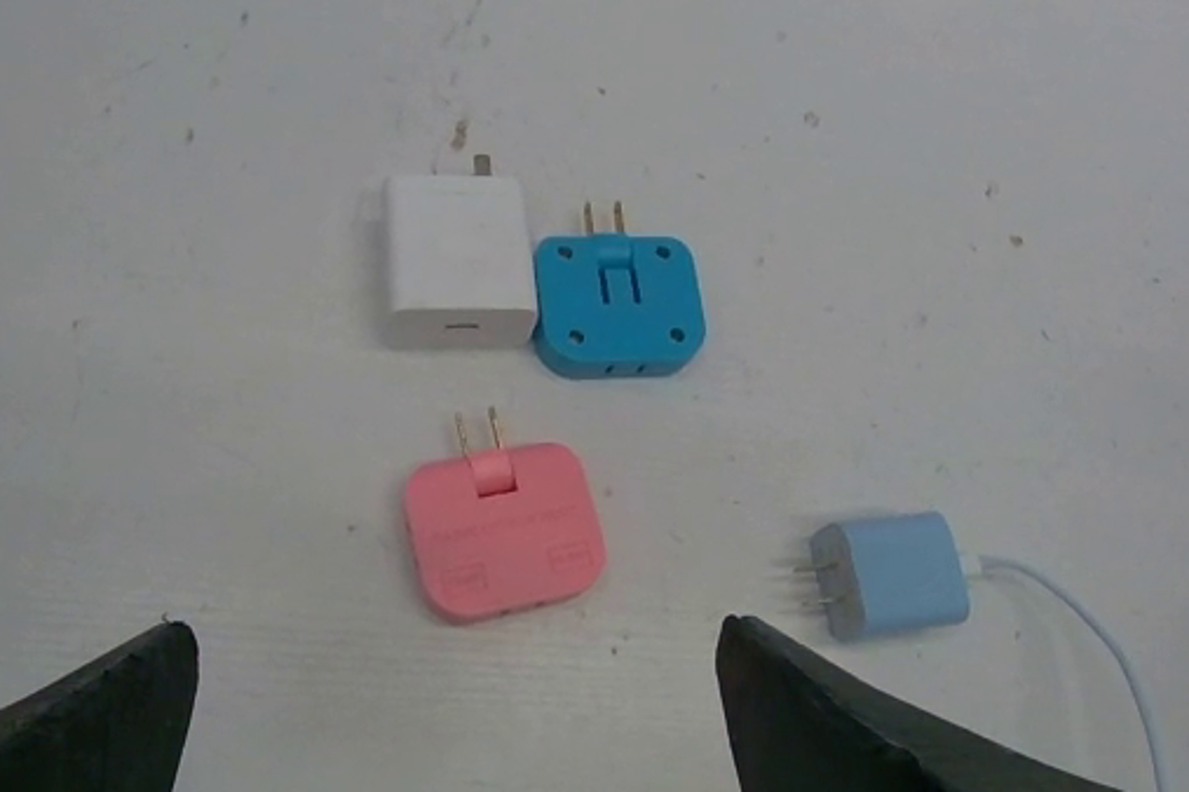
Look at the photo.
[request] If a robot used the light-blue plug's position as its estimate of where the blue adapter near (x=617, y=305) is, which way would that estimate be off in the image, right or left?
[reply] right
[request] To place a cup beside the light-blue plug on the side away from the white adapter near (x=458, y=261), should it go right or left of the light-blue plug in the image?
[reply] right
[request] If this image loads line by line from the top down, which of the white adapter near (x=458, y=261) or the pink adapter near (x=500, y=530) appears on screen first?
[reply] the white adapter
